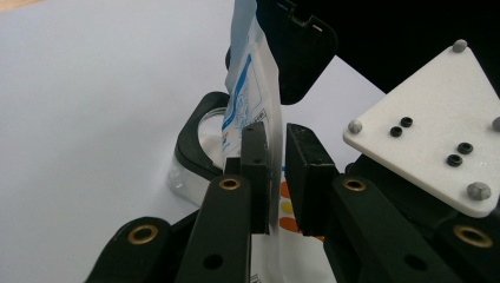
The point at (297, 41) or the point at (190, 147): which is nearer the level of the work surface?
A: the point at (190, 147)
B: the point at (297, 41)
A
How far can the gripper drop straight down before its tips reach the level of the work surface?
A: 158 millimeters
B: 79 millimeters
A
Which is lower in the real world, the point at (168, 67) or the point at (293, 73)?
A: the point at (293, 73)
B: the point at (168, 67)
B
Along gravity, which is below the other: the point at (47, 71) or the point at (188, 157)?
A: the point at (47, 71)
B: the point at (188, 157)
A
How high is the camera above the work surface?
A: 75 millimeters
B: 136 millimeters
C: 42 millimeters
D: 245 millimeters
D
